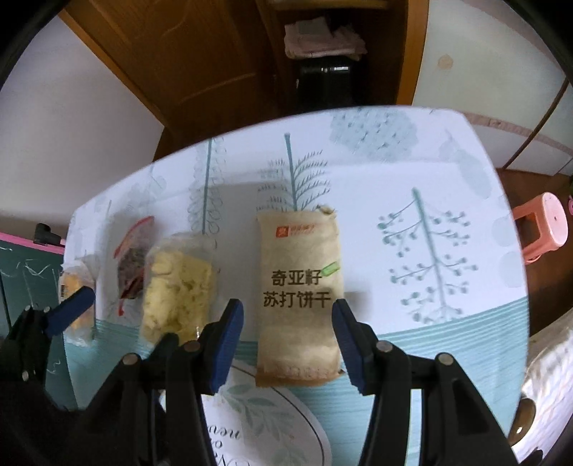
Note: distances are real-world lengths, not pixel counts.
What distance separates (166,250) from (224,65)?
1.215m

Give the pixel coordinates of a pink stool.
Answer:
(540, 229)

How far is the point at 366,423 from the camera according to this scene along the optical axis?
0.118m

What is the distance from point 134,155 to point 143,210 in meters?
1.128

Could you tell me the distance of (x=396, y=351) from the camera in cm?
6.4

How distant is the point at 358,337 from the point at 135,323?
22.1cm

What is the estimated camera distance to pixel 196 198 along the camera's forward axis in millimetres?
196

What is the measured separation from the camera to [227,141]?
207mm

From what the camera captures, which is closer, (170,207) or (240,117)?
(170,207)

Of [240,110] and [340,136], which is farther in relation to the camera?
[240,110]

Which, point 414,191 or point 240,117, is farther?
point 240,117

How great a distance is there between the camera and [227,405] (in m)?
0.143

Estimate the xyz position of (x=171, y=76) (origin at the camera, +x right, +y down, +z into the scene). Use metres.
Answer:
(-0.649, -0.958, 0.822)

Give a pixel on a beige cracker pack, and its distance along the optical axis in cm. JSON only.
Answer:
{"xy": [299, 286], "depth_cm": 14.1}

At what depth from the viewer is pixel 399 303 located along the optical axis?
13.6 cm

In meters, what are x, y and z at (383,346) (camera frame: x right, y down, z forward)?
(0.035, 0.036, 0.068)

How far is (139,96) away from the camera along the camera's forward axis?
0.868 meters

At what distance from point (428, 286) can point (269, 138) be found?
7.47 inches

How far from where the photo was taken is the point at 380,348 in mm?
68
